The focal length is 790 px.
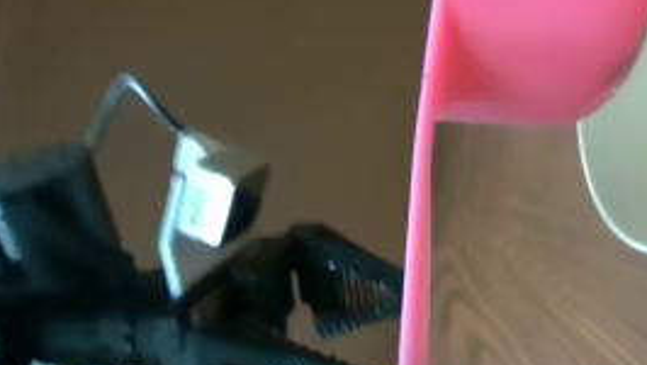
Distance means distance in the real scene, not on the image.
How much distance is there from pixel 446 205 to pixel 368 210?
4.99 inches

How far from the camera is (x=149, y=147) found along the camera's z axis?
3.404 feet

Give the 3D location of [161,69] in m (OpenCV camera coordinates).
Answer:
(-0.205, -0.147, 1.041)

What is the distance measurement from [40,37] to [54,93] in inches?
2.84

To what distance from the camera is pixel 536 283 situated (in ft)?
2.162

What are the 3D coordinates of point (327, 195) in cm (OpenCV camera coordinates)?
(0.9, 1.7, 108.0)

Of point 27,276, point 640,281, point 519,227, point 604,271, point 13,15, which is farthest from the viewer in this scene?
point 13,15

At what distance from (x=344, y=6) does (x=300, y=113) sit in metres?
0.153

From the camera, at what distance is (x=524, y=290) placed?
2.245 feet

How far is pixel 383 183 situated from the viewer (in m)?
1.082

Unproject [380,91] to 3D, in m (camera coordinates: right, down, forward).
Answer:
(0.080, -0.124, 1.061)

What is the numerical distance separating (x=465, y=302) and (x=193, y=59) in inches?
18.49

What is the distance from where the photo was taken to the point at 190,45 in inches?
40.78

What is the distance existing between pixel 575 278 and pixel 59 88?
72.3 centimetres

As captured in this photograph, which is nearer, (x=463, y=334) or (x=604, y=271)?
(x=604, y=271)

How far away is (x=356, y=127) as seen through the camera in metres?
1.067

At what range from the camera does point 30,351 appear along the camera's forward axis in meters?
0.440

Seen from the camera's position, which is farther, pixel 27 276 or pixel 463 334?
pixel 463 334

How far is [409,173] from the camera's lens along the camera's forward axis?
3.553ft

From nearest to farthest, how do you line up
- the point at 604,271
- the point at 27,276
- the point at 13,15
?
1. the point at 27,276
2. the point at 604,271
3. the point at 13,15

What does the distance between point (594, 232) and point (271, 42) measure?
1.948 ft

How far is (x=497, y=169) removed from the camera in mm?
808

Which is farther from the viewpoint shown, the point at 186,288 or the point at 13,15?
the point at 13,15
